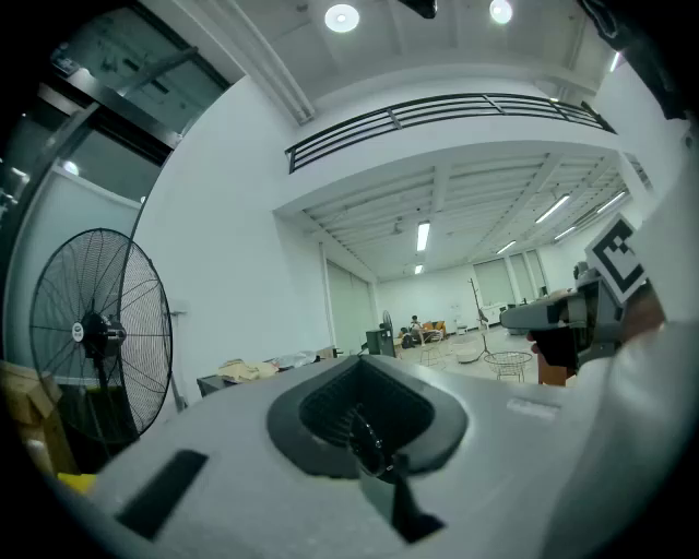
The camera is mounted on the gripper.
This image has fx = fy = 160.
* **the surface at (447, 331) to the surface at (400, 310) straight line:** 1.6 meters.
* **measured distance the surface at (483, 367) to the surface at (505, 288):** 3.7 meters.
* **camera-to-surface at (498, 334) distance:** 3.5 meters.
* **more distant: the surface at (447, 331) or the surface at (210, 318):** The surface at (447, 331).
* **the surface at (505, 288) depth from viewpoint:** 4.3 meters.
